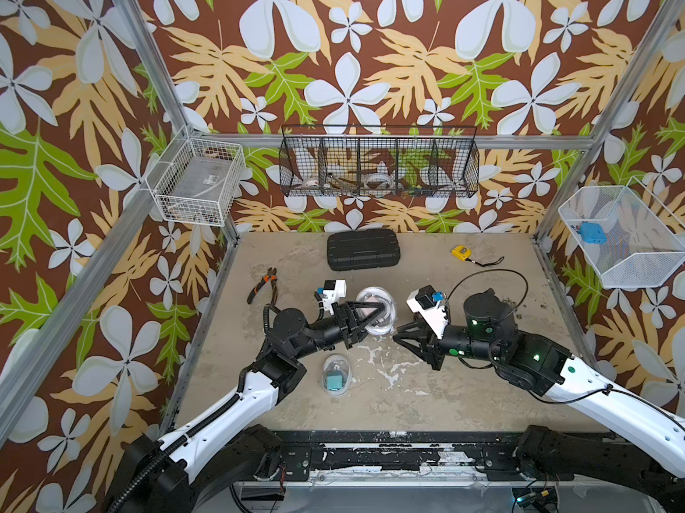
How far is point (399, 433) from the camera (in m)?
0.819
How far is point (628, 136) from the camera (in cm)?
84.6
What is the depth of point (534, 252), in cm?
121.4
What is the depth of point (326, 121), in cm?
92.3
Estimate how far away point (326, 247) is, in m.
1.128
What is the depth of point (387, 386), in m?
0.878
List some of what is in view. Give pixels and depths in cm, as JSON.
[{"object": "teal charger", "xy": [334, 383], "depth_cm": 85.2}, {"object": "black wire basket", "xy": [333, 160], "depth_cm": 100.0}, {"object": "blue object in basket", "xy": [594, 233], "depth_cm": 87.2}, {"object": "orange black pliers", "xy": [271, 276], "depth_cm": 109.6}, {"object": "yellow tape measure", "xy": [462, 252], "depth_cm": 116.0}, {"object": "black hard case", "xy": [348, 249], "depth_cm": 111.7}]
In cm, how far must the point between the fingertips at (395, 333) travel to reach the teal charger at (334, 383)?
30.2
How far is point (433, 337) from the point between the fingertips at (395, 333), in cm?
10.7
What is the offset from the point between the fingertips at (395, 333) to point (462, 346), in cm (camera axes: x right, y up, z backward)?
10.9, -0.3, 9.4
